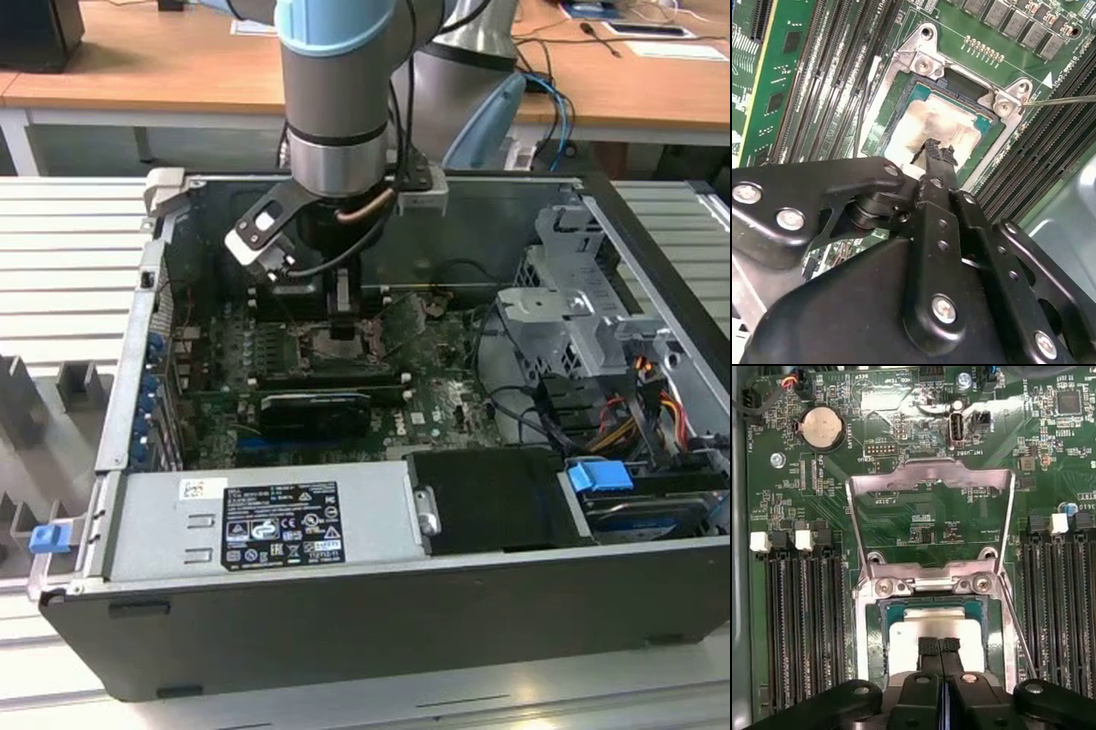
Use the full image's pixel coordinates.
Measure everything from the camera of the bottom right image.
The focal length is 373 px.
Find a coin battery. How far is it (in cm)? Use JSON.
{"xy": [818, 428], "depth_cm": 18.0}
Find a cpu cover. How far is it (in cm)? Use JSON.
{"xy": [930, 478], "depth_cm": 18.0}
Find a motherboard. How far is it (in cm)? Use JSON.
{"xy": [1070, 468], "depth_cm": 18.2}
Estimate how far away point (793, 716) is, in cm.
9.0
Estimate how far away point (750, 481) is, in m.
0.18
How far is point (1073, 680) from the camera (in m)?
0.17
